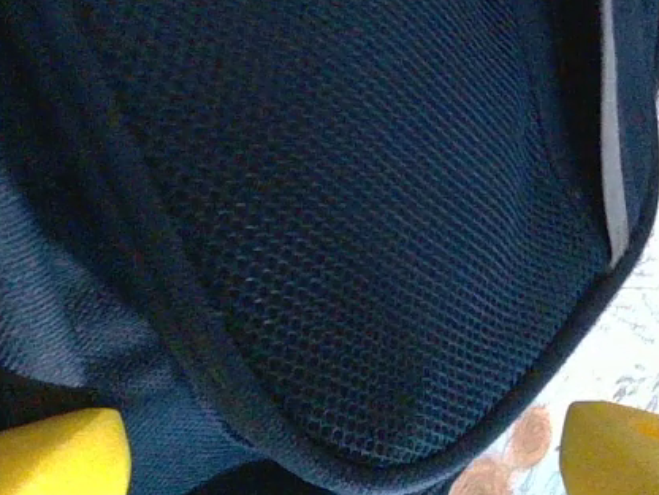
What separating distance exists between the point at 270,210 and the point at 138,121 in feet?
0.073

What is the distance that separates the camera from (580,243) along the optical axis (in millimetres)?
132

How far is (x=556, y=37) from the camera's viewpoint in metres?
0.128

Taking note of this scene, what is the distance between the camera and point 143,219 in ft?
0.267

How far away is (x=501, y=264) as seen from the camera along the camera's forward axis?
116 mm

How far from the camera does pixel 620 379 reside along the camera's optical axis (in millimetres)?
325

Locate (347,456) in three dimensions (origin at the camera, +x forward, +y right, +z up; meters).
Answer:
(0.097, 0.003, -0.032)

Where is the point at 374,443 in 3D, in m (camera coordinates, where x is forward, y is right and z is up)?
(0.100, 0.007, -0.031)

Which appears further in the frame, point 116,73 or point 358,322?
point 358,322

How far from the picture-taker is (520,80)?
120 mm

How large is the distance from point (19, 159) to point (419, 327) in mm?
66

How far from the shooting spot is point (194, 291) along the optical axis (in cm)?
8.5

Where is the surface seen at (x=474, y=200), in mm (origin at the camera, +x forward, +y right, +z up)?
(111, 26, 9)

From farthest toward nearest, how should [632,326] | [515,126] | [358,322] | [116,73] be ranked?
1. [632,326]
2. [515,126]
3. [358,322]
4. [116,73]

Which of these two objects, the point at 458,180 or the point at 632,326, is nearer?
the point at 458,180

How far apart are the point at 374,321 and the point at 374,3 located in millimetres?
52

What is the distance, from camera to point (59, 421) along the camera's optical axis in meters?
0.085

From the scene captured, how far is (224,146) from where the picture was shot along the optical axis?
0.086 meters

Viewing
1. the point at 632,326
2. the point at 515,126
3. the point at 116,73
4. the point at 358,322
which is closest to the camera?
the point at 116,73

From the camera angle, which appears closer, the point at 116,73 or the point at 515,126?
the point at 116,73

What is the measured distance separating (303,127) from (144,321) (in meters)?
0.037
